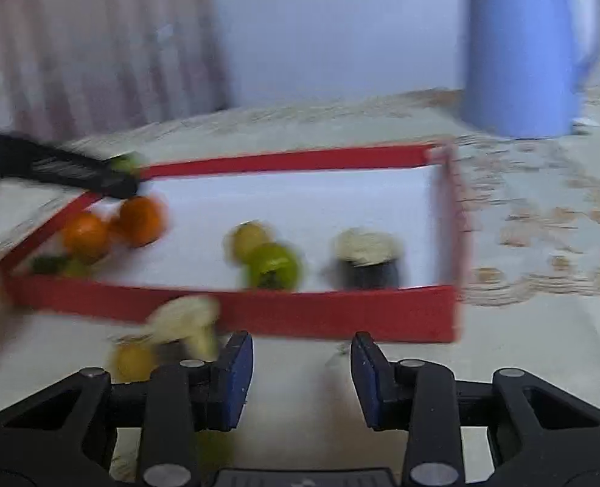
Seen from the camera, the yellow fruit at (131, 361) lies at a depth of 20.6 cm.
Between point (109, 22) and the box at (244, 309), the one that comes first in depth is the box at (244, 309).
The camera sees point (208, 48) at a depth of 136.1 cm.
